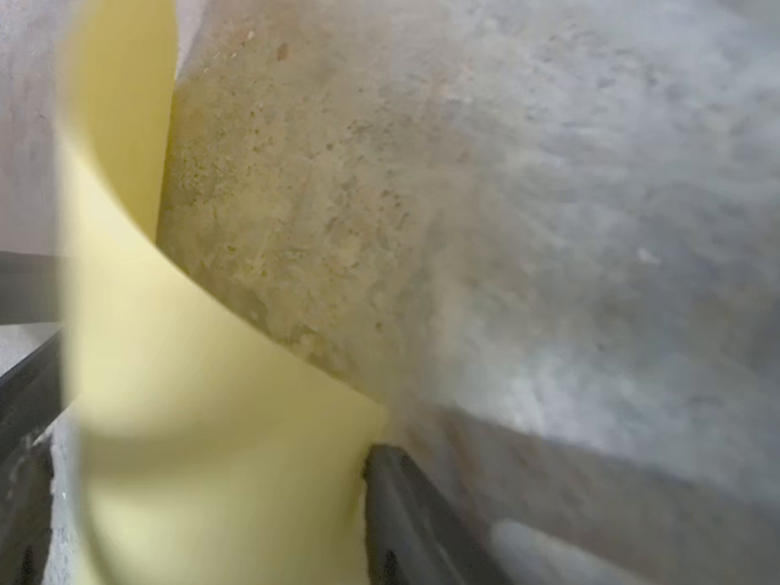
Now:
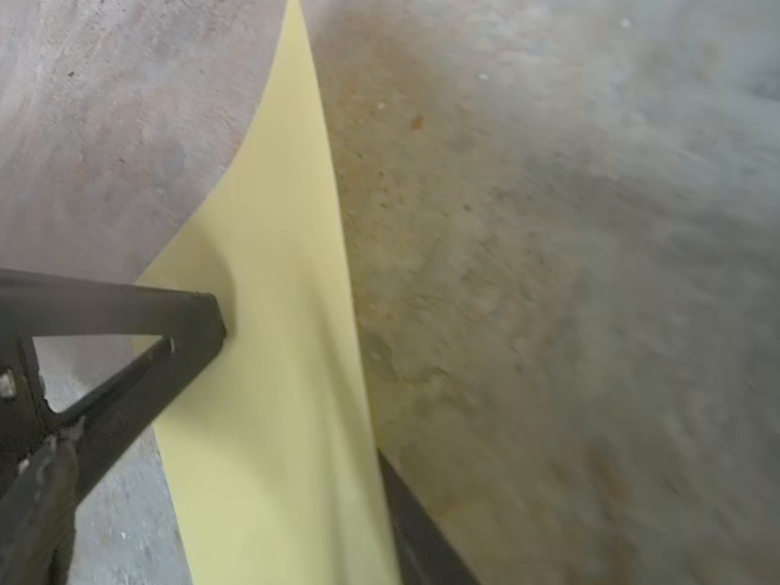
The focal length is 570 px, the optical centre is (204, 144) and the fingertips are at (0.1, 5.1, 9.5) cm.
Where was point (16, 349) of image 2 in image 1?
out of view
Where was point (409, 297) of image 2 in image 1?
[280, 249]
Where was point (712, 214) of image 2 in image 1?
[566, 138]
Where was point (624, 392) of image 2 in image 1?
[477, 352]
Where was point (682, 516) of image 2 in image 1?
[532, 493]
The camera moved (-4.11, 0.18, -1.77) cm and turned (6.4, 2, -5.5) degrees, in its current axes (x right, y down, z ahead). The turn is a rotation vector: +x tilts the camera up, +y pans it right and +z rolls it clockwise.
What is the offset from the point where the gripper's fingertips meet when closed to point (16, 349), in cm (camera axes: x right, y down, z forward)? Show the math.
Same point in image 1: out of view, so can't triangulate
Estimated depth ~ 15.7 cm
Right of the camera ~ -5.2 cm
Down from the camera ~ 5.2 cm
From the fingertips = (right, down, depth) - fingertips = (-5.2, 5.2, 15.7) - (0.1, 5.1, 9.5) = (-5.3, 0.1, 6.2) cm
Would closing now pinch that exact spot? no
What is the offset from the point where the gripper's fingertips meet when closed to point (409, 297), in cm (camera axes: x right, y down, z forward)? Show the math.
Same point in image 1: (280, 249)
Lens distortion: small
Corrected for the turn = (280, 249) rotated by (-6.4, -2, 5.5) degrees = (248, 322)
Disparity in x = 248 - 409 = -161 px
Pixels from centre = 248 - 204 = 44 px
Depth = (focal length * move right - pixels from centre * move ahead) / disparity = (570 * (-4.11) - 44 * (-1.77)) / (-161) = (-2342.7 - (-77.88)) / (-161) = -2264.82 / (-161) = 14.1 cm
Right of the camera ~ 5.1 cm
Down from the camera ~ 3.5 cm
From the fingertips = (right, down, depth) - fingertips = (5.1, 3.5, 14.1) - (0.1, 5.1, 9.5) = (5.0, -1.6, 4.6) cm
Would closing now pinch that exact spot? no
